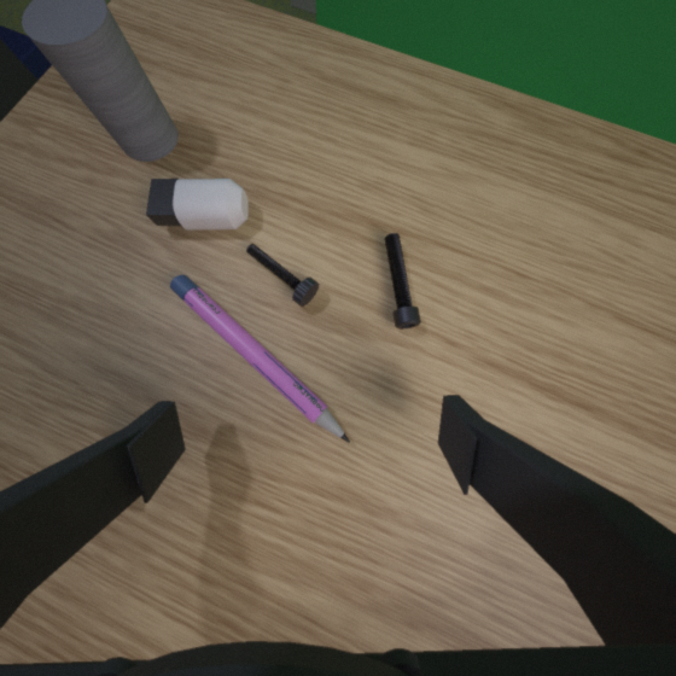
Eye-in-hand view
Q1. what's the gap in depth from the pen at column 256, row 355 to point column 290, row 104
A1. 4.7 centimeters.

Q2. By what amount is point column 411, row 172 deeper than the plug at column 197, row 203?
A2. 2.7 centimeters.

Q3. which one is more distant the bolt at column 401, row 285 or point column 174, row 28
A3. Point column 174, row 28.

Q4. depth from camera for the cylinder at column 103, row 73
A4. 12.4 centimeters.

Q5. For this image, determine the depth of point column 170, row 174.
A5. 16.4 centimeters.

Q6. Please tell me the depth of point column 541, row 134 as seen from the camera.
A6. 17.3 centimeters.

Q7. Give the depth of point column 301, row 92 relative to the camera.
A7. 17.9 centimeters.

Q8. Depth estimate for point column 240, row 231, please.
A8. 15.6 centimeters.

